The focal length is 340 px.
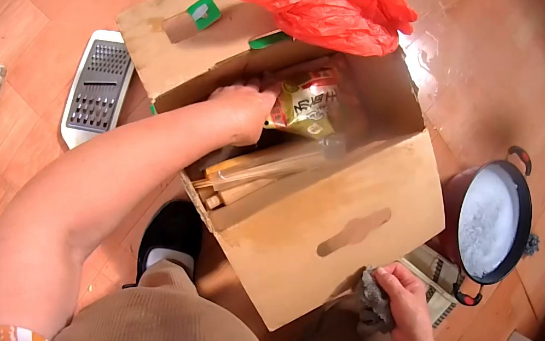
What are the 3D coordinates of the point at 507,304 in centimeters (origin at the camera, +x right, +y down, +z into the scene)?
(63.7, 33.0, 69.2)

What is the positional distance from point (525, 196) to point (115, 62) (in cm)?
81.9

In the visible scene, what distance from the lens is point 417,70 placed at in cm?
60.6

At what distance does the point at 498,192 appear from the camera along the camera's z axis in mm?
575

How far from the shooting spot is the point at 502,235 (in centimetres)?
59.2

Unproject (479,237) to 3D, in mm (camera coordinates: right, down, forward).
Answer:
(414, 117, 572)

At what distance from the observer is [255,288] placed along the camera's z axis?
1.245ft

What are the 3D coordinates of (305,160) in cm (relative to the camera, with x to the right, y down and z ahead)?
(4.8, -1.5, 49.4)

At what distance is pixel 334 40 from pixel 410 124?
16.4 centimetres

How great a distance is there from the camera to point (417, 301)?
0.358 metres

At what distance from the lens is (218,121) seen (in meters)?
0.319

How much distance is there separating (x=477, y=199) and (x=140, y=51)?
24.17 inches

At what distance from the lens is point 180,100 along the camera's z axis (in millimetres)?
379

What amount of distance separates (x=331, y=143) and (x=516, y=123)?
1.786 ft

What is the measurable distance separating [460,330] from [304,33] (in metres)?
0.745

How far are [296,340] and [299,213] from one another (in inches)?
10.53

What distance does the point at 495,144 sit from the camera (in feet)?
2.138

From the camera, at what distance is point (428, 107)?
61.4 cm
